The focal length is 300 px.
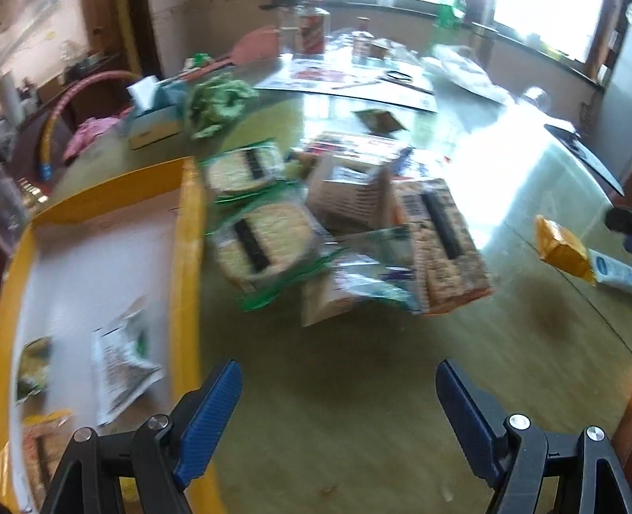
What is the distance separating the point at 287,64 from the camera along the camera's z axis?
561 mm

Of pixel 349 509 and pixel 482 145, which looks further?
pixel 482 145

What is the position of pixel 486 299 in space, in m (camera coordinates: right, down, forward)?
(0.157, 0.037, 0.238)

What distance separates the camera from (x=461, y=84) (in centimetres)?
48.0

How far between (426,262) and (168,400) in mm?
198

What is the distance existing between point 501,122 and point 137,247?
0.602m

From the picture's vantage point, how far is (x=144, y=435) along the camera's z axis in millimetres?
62

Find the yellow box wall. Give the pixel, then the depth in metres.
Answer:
[189,294], 0.179 metres

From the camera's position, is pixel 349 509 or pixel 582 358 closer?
pixel 349 509

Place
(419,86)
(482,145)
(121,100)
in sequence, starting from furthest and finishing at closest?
(121,100) → (419,86) → (482,145)

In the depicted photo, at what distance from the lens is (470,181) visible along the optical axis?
0.328m

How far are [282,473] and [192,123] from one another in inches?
17.23

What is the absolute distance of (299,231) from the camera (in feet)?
0.683

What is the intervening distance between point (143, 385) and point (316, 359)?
12.6cm

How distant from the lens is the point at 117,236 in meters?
0.239

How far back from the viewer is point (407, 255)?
0.656 ft

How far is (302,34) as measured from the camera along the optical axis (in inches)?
24.14

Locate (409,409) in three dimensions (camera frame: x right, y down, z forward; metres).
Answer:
(0.067, 0.110, 0.186)
